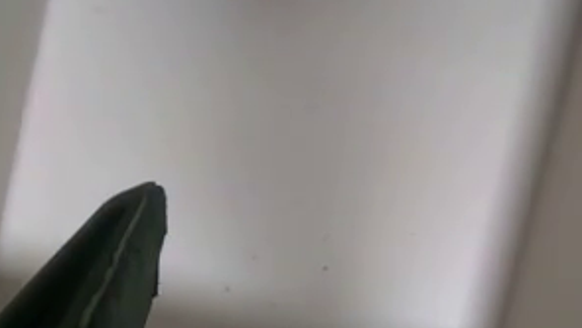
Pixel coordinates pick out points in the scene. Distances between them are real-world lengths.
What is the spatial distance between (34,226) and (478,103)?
11.32 inches

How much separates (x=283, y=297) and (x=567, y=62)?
0.754 feet

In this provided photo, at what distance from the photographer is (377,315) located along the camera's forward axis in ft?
1.360

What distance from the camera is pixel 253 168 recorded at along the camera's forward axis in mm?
416

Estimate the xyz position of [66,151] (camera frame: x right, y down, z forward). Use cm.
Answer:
(-13.6, -0.7, 41.7)

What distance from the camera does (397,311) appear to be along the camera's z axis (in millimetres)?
414

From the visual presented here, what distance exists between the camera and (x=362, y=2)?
0.403 metres

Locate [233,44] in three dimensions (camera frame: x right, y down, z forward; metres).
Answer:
(-0.034, -0.072, 0.412)

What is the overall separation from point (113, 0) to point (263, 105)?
10.7cm

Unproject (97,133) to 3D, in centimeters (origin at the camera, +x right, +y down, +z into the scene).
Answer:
(-11.8, -1.8, 41.8)

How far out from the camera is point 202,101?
415 mm

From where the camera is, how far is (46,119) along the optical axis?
1.366 feet

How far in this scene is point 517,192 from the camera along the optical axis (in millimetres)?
405

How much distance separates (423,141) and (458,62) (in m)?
0.054

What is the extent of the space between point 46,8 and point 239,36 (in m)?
0.113

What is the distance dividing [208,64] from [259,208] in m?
0.094

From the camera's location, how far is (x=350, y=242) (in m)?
0.415

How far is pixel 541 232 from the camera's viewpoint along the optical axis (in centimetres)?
36.6
